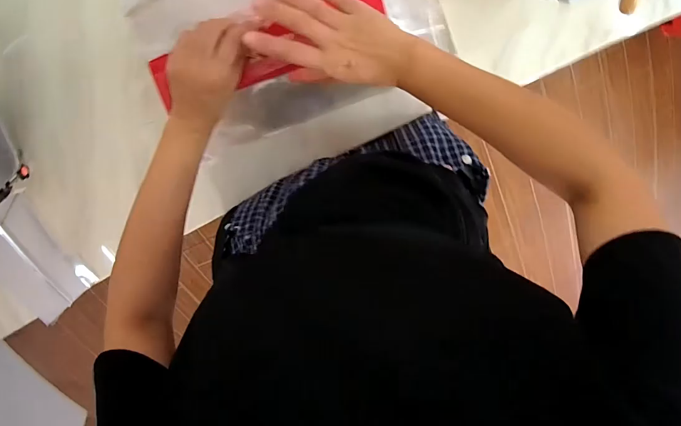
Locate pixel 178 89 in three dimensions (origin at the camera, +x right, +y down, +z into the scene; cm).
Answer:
(-15.6, -10.8, 32.6)

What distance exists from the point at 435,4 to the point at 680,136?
6.078 feet

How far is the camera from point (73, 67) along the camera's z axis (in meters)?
0.45

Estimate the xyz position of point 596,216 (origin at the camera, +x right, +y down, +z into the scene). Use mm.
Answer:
(189, 8, 243)

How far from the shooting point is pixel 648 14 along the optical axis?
434 mm

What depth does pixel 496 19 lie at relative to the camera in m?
0.45

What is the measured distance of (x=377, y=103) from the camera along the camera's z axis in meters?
0.51

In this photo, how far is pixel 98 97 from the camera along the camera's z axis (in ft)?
1.58

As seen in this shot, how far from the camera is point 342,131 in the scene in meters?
0.53

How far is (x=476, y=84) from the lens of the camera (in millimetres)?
300

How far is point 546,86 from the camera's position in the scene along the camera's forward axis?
3.964 ft

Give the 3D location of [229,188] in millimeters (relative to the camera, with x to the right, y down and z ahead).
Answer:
(-176, -34, 593)

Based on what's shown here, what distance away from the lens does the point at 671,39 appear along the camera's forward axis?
41.76 inches

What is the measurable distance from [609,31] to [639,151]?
132.5 cm
